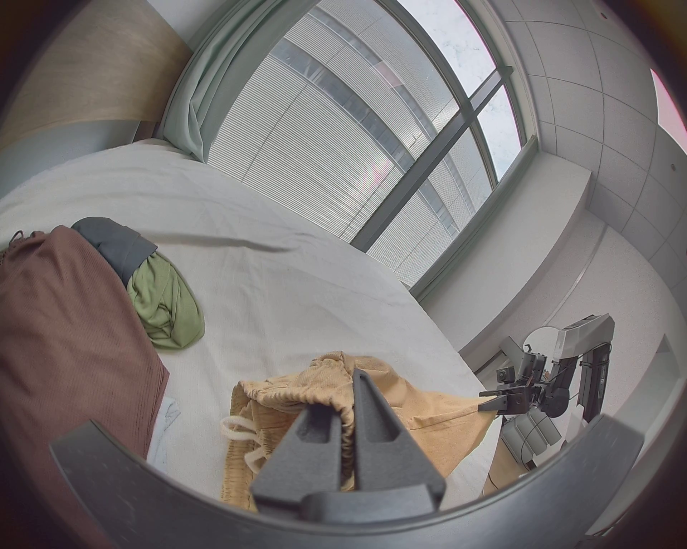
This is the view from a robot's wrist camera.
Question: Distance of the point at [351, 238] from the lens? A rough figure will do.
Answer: About 60 inches.

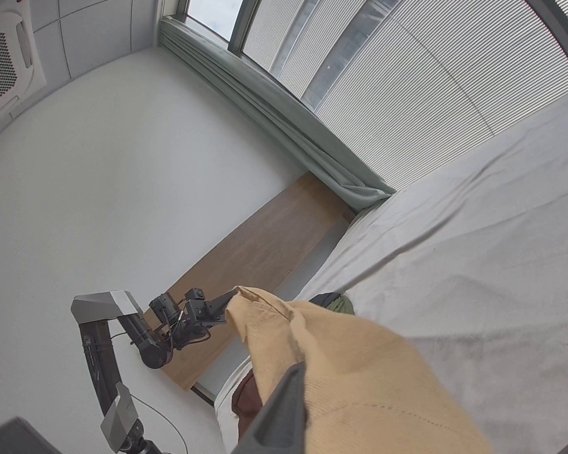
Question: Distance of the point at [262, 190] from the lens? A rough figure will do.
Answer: About 54 inches.

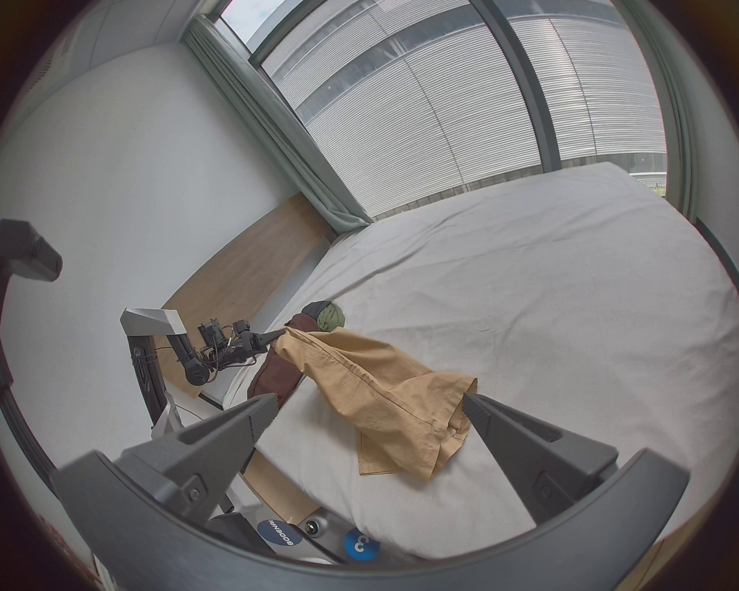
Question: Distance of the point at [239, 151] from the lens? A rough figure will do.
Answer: About 41 inches.

